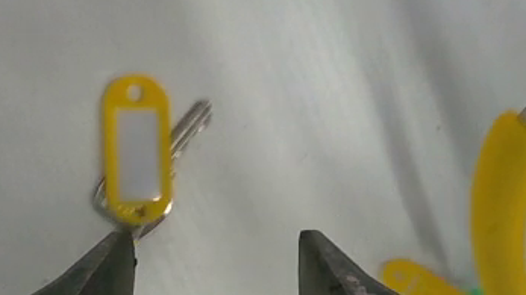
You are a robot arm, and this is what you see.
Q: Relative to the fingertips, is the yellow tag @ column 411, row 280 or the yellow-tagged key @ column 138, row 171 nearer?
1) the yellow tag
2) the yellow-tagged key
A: 2
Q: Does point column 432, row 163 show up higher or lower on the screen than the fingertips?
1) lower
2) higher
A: 2
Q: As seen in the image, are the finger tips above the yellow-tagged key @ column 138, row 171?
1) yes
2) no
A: 2
